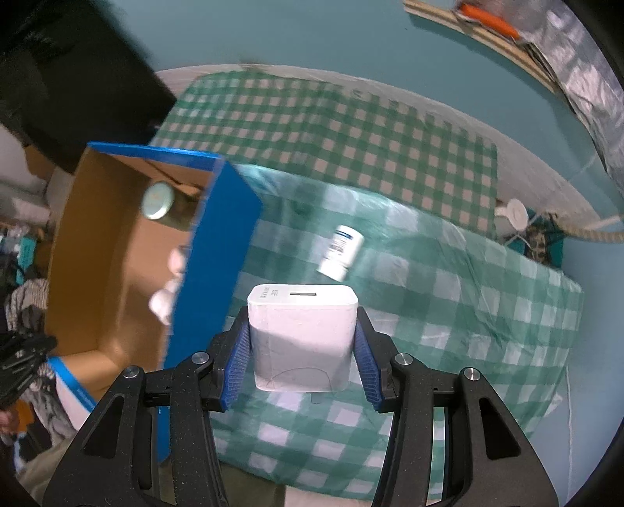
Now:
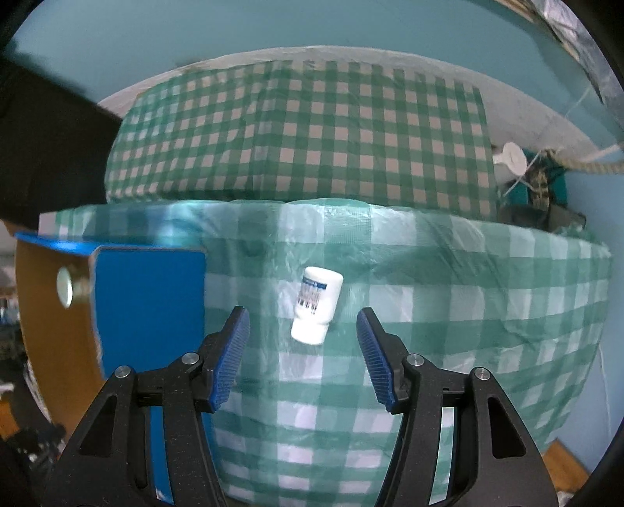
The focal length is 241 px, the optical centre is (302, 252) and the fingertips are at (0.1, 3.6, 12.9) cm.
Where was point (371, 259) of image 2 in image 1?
[383, 234]
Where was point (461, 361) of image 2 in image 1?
[439, 333]
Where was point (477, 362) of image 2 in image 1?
[452, 338]
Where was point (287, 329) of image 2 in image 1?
[314, 269]
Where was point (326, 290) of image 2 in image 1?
[351, 241]
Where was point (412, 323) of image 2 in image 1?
[405, 288]
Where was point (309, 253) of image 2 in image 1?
[341, 220]
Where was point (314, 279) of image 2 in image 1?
[344, 231]
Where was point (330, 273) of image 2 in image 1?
[355, 232]
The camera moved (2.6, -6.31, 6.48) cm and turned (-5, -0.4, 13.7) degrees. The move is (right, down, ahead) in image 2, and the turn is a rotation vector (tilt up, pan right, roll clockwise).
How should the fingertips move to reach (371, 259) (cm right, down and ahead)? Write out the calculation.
In image 1: (383, 234)
Lens distortion: small
Corrected for the turn = (383, 234) rotated by (5, 0.4, -13.7) degrees = (377, 194)
Parallax in y = 194 - 259 = -65 px
Pixels from centre = 194 - 252 = -58 px
Depth = (focal length · move down - pixels from centre · move ahead) / parallax = (241 · (-6.31) - (-58) · 6.48) / (-65) = (-1520.71 - (-375.84)) / (-65) = -1144.87 / (-65) = 17.6 cm
Right of the camera ≈ 5.2 cm
Down from the camera ≈ 0.6 cm
From the fingertips = (right, down, depth) - fingertips = (5.2, 0.6, 17.6) - (0.1, 3.6, 12.9) = (5.1, -3.0, 4.7) cm
Would the fingertips close on that exact spot? no
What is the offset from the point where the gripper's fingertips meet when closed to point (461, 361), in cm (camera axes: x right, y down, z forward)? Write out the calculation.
In image 1: (439, 333)
Lens distortion: too large to triangulate
Depth by eye ≈ 15.7 cm
Right of the camera ≈ 13.7 cm
Down from the camera ≈ 9.4 cm
From the fingertips = (right, down, depth) - fingertips = (13.7, 9.4, 15.7) - (0.1, 3.6, 12.9) = (13.6, 5.8, 2.8) cm
Would the fingertips close on that exact spot? no
